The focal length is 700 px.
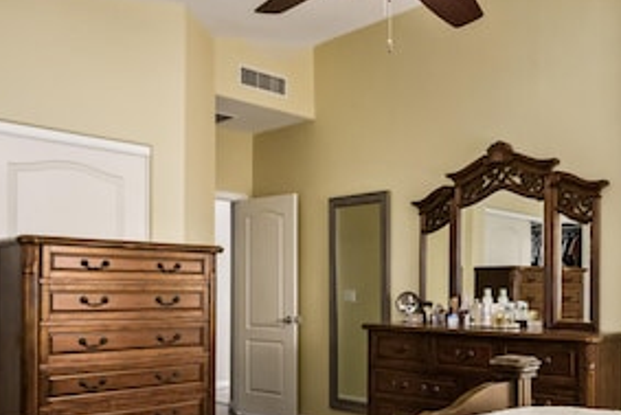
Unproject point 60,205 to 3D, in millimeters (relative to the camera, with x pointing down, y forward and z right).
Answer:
(5, 4124, -1378)

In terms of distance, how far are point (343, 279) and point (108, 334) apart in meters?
2.31

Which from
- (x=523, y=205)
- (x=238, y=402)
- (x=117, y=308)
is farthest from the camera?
(x=238, y=402)

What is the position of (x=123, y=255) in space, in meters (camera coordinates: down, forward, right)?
(0.25, 3.63, -0.92)

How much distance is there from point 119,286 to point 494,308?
7.23ft

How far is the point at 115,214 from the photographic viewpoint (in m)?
4.30

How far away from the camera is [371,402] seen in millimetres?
4417

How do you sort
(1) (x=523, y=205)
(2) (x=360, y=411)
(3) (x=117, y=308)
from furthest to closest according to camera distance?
(2) (x=360, y=411) > (1) (x=523, y=205) > (3) (x=117, y=308)

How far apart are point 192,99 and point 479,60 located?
1.89 metres

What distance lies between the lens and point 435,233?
4764mm

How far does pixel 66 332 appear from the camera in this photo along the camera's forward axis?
3.42m

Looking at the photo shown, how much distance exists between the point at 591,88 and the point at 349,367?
2726 mm

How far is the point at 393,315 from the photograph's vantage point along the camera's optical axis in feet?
16.3

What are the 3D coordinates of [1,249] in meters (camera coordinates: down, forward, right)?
(0.23, 3.78, -1.56)

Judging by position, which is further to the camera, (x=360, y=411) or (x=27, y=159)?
(x=360, y=411)

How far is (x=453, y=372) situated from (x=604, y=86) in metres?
1.86

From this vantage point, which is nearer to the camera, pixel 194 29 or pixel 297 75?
pixel 194 29

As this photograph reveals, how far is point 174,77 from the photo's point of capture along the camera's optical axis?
14.9 ft

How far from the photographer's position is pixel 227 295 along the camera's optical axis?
26.8 feet

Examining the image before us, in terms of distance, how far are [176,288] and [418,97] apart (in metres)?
2.25

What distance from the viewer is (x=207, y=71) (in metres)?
5.04

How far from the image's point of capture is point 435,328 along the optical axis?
417 centimetres
